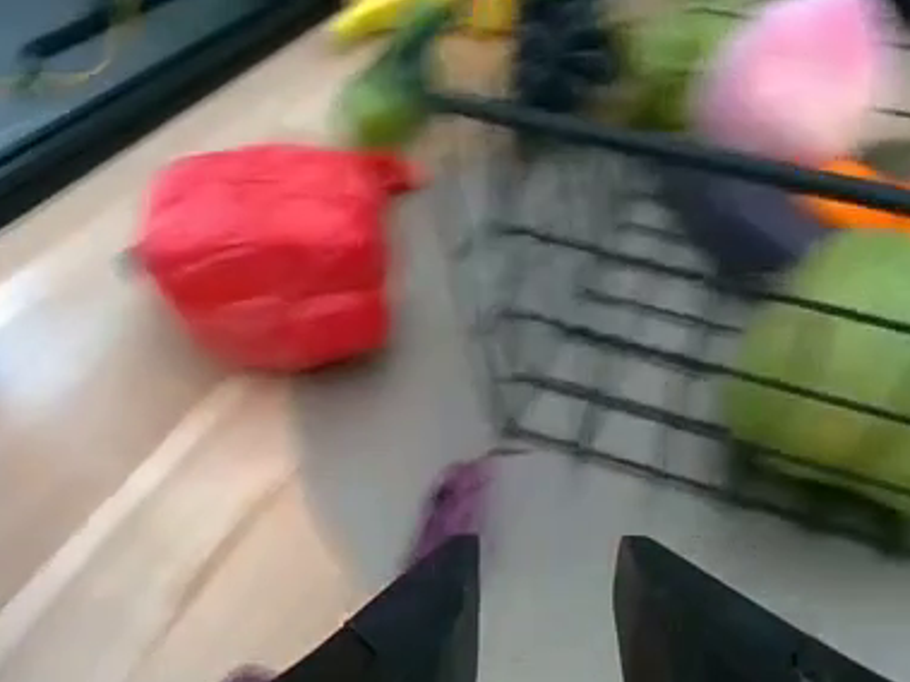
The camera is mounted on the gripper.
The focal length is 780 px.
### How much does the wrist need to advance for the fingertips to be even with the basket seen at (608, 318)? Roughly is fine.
0.26m.

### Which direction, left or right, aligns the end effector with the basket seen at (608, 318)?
I'd say right.

